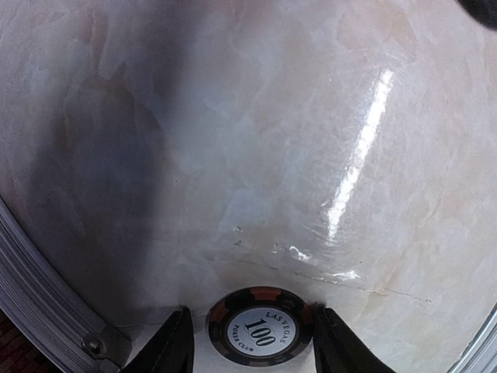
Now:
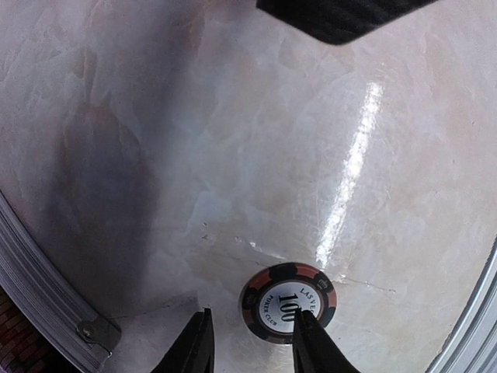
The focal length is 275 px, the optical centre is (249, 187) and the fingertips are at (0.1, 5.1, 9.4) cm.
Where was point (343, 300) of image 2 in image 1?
[380, 311]
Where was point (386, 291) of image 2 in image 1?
[422, 301]
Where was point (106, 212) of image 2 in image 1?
[116, 210]
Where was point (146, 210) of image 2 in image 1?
[167, 210]
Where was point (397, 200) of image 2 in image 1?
[446, 208]
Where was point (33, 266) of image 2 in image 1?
[29, 271]
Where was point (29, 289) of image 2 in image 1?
[25, 299]
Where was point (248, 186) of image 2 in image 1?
[294, 186]
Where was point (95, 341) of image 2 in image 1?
[103, 356]
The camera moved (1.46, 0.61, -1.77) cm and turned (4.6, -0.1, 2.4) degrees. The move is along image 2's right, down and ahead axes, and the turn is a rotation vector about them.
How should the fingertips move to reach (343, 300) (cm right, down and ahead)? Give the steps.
In image 1: (380, 311)
Lens distortion: too large to triangulate
Estimated depth ≈ 10.8 cm
Right of the camera ≈ 4.1 cm
Down from the camera ≈ 5.0 cm
From the fingertips = (right, down, depth) - fingertips = (4.1, 5.0, 10.8) - (0.1, 5.1, 9.4) = (4.0, -0.1, 1.4) cm
Would closing now pinch that exact spot? maybe
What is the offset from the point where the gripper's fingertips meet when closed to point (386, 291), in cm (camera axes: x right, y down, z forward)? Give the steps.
In image 1: (422, 301)
Lens distortion: too large to triangulate
Estimated depth ≈ 10.8 cm
Right of the camera ≈ 6.2 cm
Down from the camera ≈ 4.7 cm
From the fingertips = (right, down, depth) - fingertips = (6.2, 4.7, 10.8) - (0.1, 5.1, 9.4) = (6.1, -0.4, 1.4) cm
Would closing now pinch that exact spot? no
